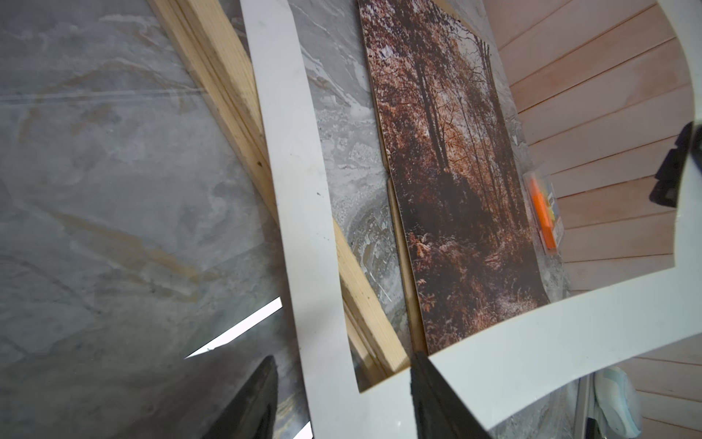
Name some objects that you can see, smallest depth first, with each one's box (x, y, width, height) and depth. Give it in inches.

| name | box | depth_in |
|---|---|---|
| wooden strip | [150, 0, 258, 373] | 4.3 |
| wooden strip | [388, 179, 39, 174] | 6.9 |
| autumn forest picture | [359, 0, 189, 353] | 9.8 |
| wooden strip | [500, 0, 155, 85] | 16.8 |
| wooden strip | [558, 176, 114, 53] | 17.9 |
| wooden strip | [550, 137, 126, 61] | 18.7 |
| wooden strip | [510, 5, 165, 107] | 20.0 |
| wooden strip | [564, 255, 110, 35] | 20.7 |

